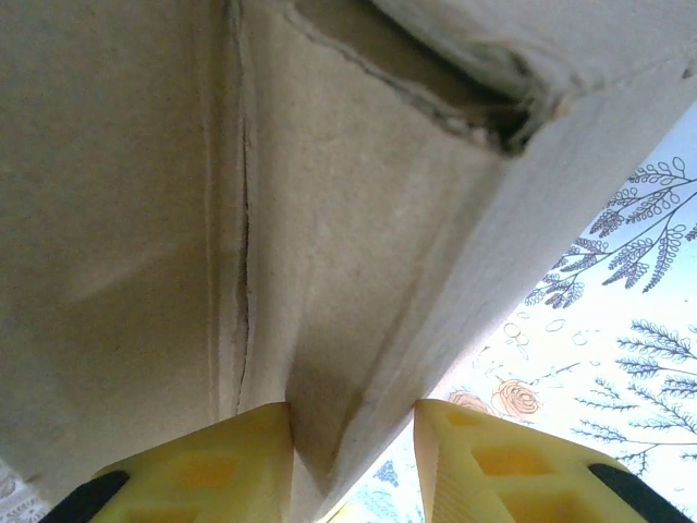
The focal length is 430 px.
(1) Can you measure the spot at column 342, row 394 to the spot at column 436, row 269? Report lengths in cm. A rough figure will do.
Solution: Just about 3 cm.
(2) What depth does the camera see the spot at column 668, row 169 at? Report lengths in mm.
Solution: That's 138 mm.
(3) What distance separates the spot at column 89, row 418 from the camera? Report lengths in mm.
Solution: 82 mm.
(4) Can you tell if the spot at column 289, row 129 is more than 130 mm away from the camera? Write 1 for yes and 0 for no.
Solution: 0
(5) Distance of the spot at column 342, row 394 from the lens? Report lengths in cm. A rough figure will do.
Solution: Maybe 7 cm.
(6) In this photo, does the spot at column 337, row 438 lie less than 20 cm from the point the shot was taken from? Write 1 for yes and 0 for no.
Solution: 1
